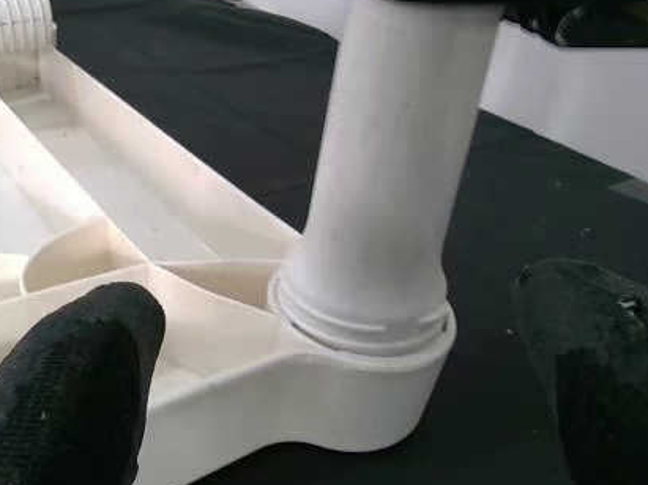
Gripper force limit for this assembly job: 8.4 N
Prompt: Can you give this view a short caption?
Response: White plastic leg in a corner socket

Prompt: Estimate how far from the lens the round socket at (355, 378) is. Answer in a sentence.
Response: The camera sees the round socket at (355, 378) at a depth of 6.5 inches.

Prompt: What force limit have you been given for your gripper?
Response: 8.4 N

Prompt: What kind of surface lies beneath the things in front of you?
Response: A black cloth-like surface

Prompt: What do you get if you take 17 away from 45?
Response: Taking 17 away from 45 leaves 28.

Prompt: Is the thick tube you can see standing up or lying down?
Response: It is standing nearly upright, with a slight lean.

